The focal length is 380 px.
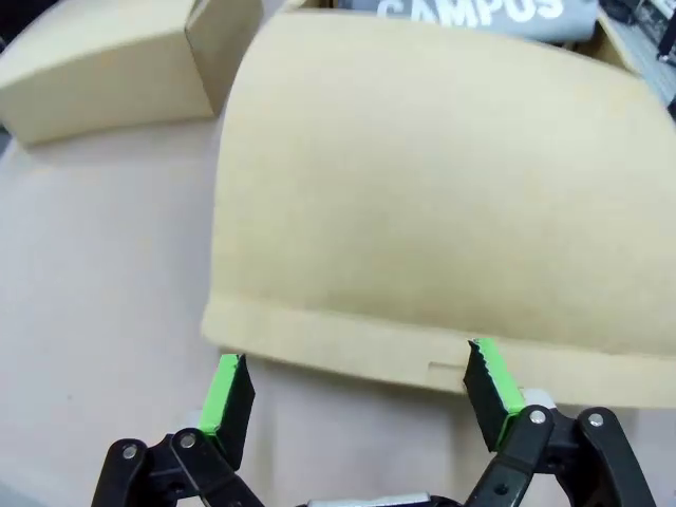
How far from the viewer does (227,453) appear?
10.0 centimetres

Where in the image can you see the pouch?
[475,13]

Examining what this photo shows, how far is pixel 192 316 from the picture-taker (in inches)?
8.21

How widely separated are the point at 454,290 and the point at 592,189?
76 mm

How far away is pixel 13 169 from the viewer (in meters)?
0.28

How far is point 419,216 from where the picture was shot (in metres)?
0.15

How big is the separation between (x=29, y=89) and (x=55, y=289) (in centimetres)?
17.1

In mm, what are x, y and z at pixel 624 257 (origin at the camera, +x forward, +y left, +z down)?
(132, -123, -1)

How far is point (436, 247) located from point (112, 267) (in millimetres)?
204

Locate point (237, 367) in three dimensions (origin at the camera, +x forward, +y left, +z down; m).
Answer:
(0.125, 0.035, 0.037)

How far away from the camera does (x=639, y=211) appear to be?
13.2 centimetres

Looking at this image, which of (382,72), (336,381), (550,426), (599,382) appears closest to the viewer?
(550,426)

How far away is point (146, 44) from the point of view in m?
0.20

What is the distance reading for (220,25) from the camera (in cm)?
24.8

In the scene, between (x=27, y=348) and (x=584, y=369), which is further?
(x=27, y=348)

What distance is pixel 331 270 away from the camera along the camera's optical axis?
154 millimetres

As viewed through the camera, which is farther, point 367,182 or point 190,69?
point 190,69

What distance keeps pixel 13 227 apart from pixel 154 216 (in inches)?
6.21
